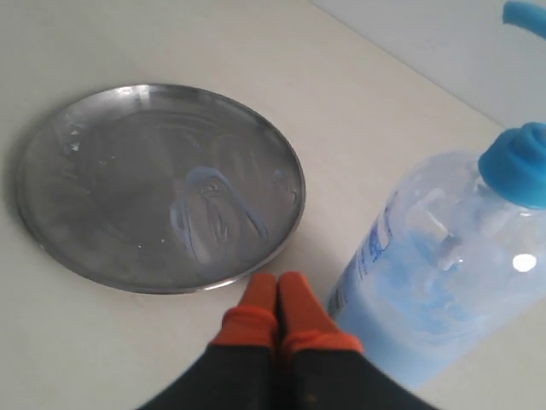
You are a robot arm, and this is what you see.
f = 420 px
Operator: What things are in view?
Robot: A round metal plate, a clear bluish bottle with a blue cap, a pale surface and the orange-and-black gripper fingers are in view.
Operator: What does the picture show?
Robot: It shows a gripper's view of a round metal plate and a blue-capped bottle on a pale surface.
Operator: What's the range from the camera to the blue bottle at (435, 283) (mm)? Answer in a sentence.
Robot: The depth is 202 mm.
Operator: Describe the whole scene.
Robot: A shiny, round metal plate lies on a pale surface at the left, with nothing on it but reflections. A clear, bluish bottle with a blue cap is at the right. The gripper's orange-and-black fingers reach in from the bottom edge.
